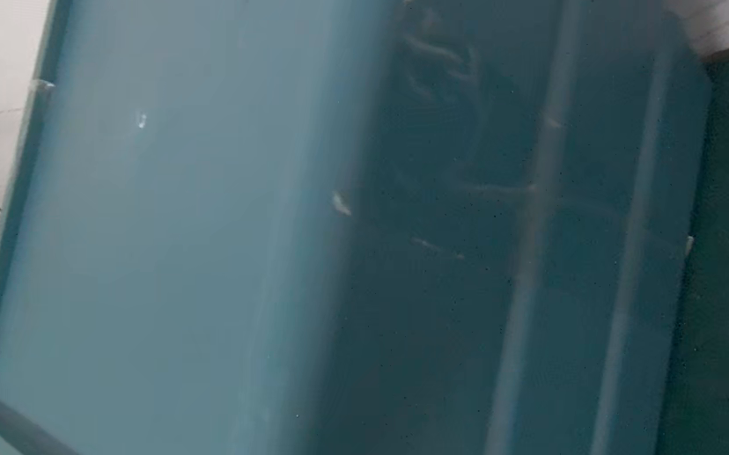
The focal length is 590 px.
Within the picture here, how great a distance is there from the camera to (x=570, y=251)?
17.8 cm

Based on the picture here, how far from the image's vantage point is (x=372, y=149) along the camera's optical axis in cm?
12.1

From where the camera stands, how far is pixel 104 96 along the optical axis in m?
0.205

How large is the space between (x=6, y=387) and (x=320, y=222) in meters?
0.157

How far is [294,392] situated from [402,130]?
5.5cm

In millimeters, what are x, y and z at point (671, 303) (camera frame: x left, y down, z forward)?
(-142, 33, 260)

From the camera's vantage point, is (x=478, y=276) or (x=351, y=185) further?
(x=478, y=276)

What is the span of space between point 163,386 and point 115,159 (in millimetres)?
75

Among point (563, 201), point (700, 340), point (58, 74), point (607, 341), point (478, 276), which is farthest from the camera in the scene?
point (700, 340)

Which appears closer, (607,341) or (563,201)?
(563,201)

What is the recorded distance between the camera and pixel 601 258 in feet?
0.657

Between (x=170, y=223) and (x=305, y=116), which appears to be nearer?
(x=305, y=116)

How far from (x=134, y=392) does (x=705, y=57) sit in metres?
0.301

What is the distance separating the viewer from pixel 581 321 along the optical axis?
7.43 inches

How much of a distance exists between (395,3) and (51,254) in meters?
0.147

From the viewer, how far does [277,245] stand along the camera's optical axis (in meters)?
0.120

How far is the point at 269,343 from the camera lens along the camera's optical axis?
0.382 ft

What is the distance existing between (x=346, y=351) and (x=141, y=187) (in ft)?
0.285

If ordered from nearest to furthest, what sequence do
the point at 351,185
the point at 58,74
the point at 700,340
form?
the point at 351,185 < the point at 58,74 < the point at 700,340

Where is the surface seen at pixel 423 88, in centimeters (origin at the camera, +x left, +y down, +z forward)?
(-1.3, -2.7, 13.1)

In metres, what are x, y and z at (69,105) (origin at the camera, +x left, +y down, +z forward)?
(0.102, -0.038, 0.226)

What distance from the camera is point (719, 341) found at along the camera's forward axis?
257 mm

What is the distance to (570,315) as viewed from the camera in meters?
0.181
